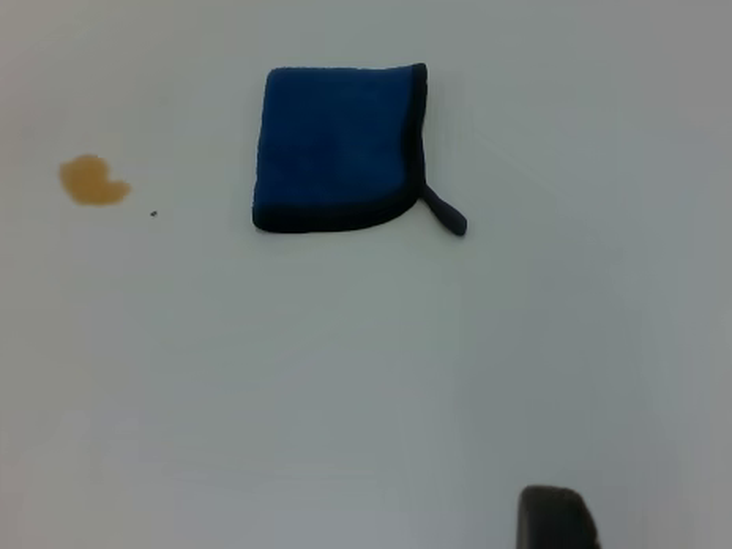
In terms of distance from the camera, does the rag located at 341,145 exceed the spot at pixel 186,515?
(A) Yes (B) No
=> A
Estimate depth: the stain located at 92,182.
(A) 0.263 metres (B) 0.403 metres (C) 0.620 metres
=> C
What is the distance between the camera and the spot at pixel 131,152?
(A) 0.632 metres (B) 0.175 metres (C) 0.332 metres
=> A
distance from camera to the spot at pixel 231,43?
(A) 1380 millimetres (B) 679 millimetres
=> B
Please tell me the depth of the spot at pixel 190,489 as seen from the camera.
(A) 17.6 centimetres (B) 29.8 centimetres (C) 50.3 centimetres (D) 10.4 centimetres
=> C
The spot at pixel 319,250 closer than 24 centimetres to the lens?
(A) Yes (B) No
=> B
